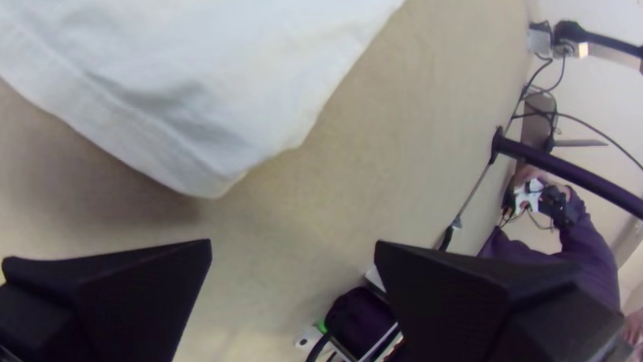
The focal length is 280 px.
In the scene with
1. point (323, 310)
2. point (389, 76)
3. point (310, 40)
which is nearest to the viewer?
point (310, 40)

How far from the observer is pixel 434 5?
18.6 cm

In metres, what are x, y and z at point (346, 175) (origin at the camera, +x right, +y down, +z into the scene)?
(0.017, -0.003, 0.184)

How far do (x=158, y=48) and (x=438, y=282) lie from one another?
5.01 inches

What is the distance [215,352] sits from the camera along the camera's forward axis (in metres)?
0.166

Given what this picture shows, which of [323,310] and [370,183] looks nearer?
[370,183]

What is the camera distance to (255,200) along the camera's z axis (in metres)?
0.146

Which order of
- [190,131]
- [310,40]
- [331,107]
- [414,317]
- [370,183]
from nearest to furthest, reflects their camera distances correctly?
1. [414,317]
2. [190,131]
3. [310,40]
4. [331,107]
5. [370,183]

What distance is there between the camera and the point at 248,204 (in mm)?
144

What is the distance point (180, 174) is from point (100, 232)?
0.158 ft

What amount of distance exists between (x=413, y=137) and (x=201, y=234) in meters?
0.174

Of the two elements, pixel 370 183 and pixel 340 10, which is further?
pixel 370 183

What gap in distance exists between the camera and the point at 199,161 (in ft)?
0.387

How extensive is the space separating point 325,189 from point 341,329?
0.436 ft

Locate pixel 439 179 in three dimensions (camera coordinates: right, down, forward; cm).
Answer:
(12.6, -0.1, 28.1)

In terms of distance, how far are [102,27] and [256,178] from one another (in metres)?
0.104

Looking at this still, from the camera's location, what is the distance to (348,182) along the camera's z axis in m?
0.186

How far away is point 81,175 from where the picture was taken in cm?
8.4

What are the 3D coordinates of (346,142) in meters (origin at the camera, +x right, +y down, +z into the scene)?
(0.016, -0.024, 0.173)

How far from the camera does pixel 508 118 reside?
42.3 centimetres

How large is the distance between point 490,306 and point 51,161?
151mm

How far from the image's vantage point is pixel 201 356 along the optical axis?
0.160 m

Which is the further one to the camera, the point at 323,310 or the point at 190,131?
the point at 323,310
